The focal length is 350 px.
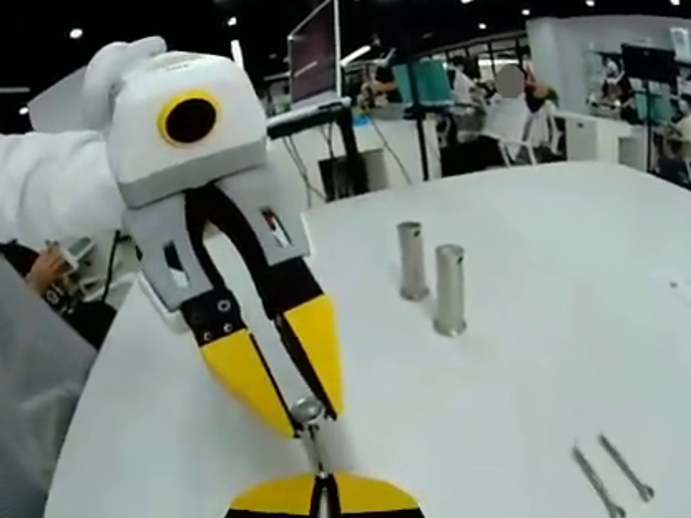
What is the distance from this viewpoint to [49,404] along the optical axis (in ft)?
0.707

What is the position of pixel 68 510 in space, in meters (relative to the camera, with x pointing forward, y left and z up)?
(0.129, 0.178, -0.156)

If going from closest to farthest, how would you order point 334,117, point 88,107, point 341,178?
point 88,107
point 334,117
point 341,178

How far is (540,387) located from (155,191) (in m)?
0.243

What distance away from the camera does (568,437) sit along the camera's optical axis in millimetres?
148

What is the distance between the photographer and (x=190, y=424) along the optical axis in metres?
0.201

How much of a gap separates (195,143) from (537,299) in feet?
0.909

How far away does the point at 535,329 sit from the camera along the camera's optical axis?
237 mm

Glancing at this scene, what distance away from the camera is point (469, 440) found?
0.537 feet

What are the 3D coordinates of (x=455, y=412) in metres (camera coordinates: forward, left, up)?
(0.184, -0.067, -0.086)

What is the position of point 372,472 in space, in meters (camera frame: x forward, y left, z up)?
(0.156, -0.017, -0.108)

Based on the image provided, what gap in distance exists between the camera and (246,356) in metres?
0.125

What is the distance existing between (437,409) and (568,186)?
573 mm

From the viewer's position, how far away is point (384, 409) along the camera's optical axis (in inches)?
7.70

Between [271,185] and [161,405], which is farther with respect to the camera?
[161,405]

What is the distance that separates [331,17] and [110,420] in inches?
30.03

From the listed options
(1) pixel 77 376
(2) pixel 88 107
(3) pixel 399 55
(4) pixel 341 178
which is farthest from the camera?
(4) pixel 341 178

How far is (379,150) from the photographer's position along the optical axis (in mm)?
2096

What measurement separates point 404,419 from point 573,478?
0.106 metres

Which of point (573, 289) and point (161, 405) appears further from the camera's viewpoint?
point (573, 289)

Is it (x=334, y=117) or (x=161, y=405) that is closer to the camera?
(x=161, y=405)

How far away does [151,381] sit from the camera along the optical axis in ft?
0.819

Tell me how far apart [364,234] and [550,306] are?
10.03 inches
